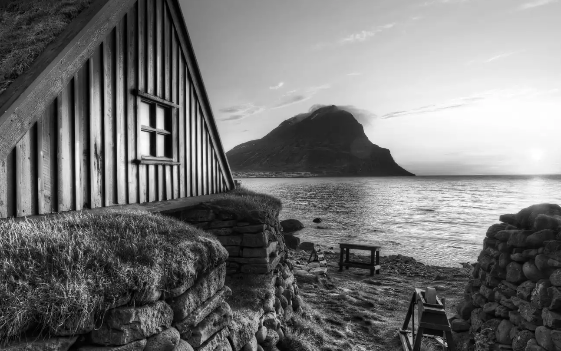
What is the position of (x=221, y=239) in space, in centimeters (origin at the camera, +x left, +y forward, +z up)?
(128, 704, -135)

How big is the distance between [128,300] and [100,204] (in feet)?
9.24

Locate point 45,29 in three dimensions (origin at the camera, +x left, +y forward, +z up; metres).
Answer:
(4.32, 5.71, 2.69)

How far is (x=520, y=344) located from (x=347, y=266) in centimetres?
971

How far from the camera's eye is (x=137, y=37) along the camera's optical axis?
638 cm

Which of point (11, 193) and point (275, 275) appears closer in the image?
point (11, 193)

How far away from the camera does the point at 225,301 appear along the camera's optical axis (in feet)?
15.2

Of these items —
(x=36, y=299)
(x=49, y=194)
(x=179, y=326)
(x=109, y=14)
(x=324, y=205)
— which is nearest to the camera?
(x=36, y=299)

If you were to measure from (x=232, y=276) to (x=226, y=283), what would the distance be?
27 cm

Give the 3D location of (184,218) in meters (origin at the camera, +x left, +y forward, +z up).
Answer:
(2.07, 7.06, -0.92)

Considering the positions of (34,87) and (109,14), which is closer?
(34,87)

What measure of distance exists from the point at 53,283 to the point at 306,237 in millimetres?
24804

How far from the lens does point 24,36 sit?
18.8 feet

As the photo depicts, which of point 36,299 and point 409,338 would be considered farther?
point 409,338

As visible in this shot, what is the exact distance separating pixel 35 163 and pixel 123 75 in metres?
2.47

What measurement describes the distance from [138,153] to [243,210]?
2.43 m

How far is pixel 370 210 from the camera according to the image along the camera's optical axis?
45177 millimetres

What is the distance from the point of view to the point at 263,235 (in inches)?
277

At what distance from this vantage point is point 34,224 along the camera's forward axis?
3.31 metres

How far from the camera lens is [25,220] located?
3.38m

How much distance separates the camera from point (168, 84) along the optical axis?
7.43 m

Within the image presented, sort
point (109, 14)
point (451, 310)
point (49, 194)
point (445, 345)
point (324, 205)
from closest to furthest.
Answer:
point (49, 194), point (109, 14), point (445, 345), point (451, 310), point (324, 205)

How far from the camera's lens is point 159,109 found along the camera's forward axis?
7.15m
